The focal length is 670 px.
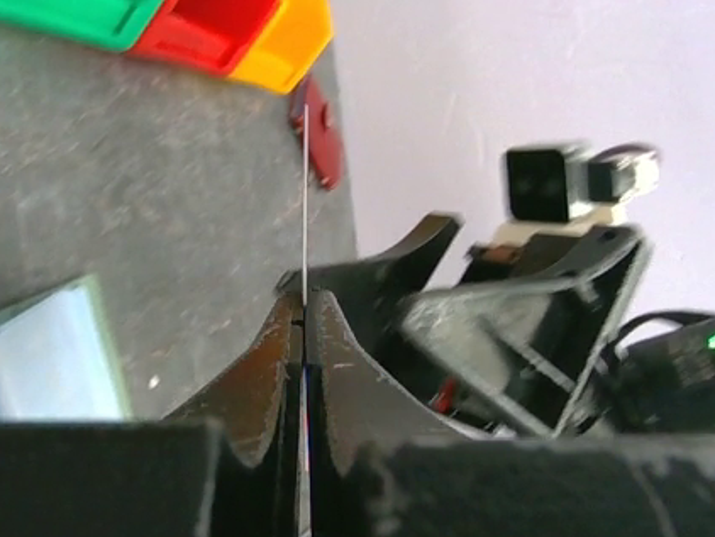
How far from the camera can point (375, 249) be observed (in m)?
0.85

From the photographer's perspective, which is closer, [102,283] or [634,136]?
[102,283]

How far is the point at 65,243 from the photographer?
326mm

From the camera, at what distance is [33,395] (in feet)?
0.92

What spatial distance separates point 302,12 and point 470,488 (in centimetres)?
56.6

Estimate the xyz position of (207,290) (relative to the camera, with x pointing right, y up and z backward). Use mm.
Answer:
(-105, -15, -458)

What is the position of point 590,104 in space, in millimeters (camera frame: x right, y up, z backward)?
(276, 196, -796)

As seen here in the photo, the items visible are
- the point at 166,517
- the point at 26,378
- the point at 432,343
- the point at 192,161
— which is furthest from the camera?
the point at 192,161

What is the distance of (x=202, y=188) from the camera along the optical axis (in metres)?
0.47

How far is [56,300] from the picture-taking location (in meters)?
0.30

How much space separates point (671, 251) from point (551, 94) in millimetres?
229

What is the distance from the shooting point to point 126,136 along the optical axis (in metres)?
0.38

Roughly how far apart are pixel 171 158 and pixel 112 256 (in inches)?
3.91

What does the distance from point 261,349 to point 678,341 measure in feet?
0.93

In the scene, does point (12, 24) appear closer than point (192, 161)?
Yes

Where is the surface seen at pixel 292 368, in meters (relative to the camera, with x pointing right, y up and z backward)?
(-0.010, -0.015, -0.101)

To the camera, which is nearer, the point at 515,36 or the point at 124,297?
the point at 124,297

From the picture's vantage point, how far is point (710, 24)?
2.499 feet

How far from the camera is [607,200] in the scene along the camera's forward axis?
1.115 feet

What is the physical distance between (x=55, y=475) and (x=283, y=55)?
22.14 inches

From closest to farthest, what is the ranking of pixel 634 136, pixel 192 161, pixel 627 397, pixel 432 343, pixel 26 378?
pixel 432 343, pixel 26 378, pixel 627 397, pixel 192 161, pixel 634 136

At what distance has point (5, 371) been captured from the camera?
267 millimetres

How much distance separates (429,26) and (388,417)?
83.9cm
